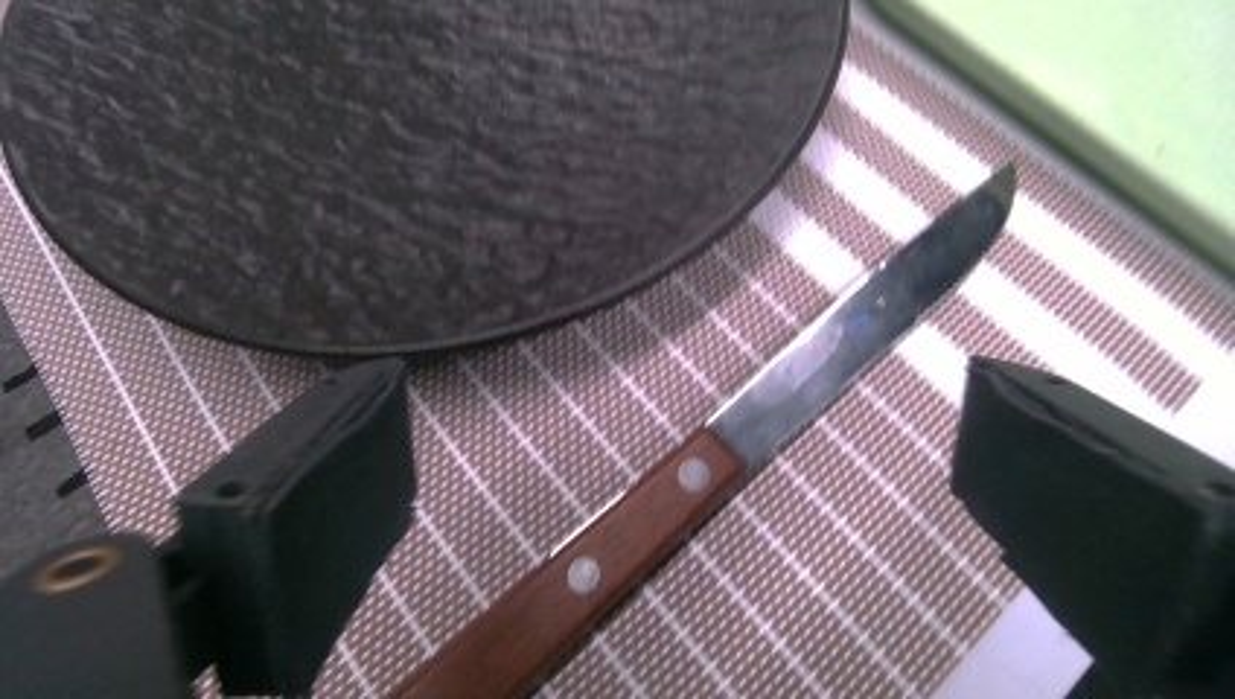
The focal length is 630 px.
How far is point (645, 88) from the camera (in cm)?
15.8
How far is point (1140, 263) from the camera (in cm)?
14.9
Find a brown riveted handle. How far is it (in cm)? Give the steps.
Position in the image: (490, 662)
Edges: (549, 559), (598, 616)
Span in pixels = sqrt((598 - 549)^2 + (616 - 559)^2) = 75 px
Actual span: about 1.4 cm
Depth = focal length * actual span / span in pixels = 630 * 1.4 / 75 = 11.8 cm
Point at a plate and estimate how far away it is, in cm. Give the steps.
Position in the image: (348, 179)
Edges: (16, 177), (776, 177)
Span in pixels = 776 - 16 = 760 px
Actual span: about 16.6 cm
Depth = focal length * actual span / span in pixels = 630 * 16.6 / 760 = 13.8 cm
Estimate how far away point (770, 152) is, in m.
0.14
